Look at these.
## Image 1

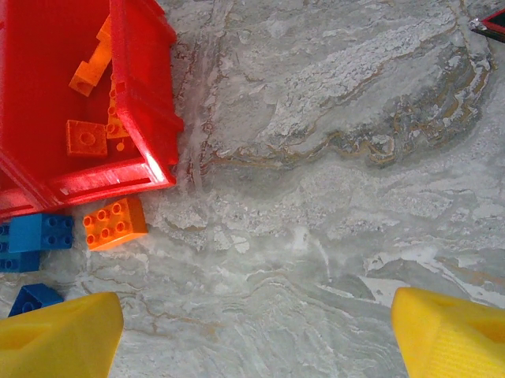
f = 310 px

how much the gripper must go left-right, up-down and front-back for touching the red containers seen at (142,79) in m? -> Left 0.082 m / up 0.049 m / forward 0.169 m.
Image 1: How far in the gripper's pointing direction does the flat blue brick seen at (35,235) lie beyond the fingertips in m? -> 0.155 m.
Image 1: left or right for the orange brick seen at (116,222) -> Left.
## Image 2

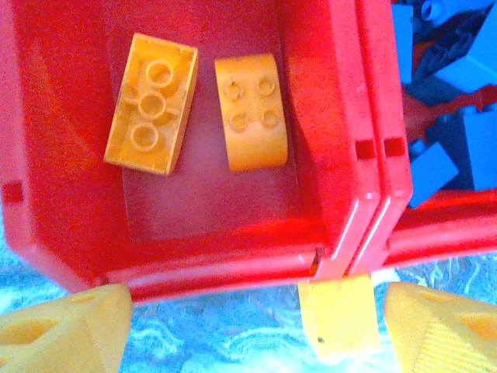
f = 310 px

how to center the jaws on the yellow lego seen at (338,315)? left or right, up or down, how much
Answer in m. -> Right 0.040 m / down 0.047 m.
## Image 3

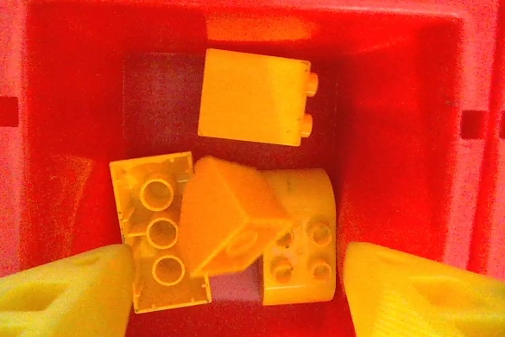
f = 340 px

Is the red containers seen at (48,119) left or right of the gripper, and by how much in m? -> Left 0.049 m.
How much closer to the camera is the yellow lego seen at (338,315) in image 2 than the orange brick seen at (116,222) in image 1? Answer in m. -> 0.111 m.
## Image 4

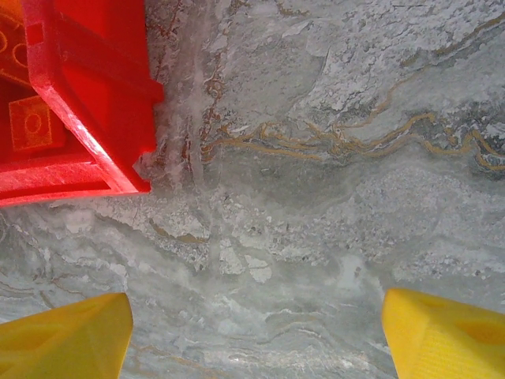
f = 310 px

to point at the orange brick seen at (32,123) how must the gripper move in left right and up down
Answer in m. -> Left 0.139 m / up 0.028 m.
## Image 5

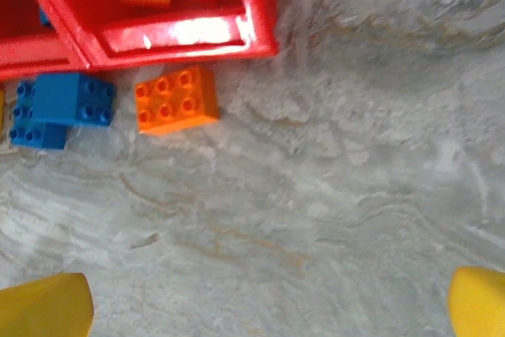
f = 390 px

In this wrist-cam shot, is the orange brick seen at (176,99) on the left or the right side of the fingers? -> Left.
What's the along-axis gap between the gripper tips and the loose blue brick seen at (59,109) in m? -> 0.168 m.
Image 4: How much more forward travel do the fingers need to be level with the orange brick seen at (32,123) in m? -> 0.121 m.
